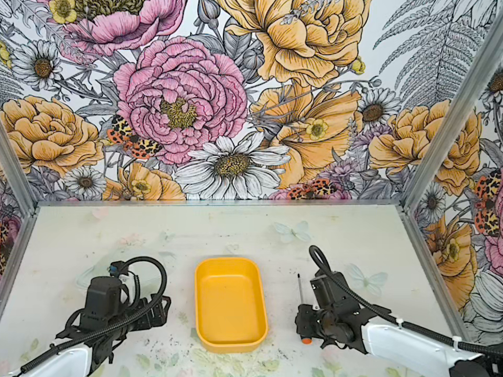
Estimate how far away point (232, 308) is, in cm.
99.4
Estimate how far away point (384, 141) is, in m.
1.112
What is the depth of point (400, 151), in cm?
114.2
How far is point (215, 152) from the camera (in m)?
1.140
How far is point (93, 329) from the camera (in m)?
0.707
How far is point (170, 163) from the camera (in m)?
1.164
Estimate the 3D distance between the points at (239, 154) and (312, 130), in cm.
20.8
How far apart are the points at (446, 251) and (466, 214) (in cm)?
13.0
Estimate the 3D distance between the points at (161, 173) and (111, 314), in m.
0.583
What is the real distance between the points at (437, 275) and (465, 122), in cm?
41.4
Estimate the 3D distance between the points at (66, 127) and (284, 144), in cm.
60.0
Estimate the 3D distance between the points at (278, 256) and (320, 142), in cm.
33.8
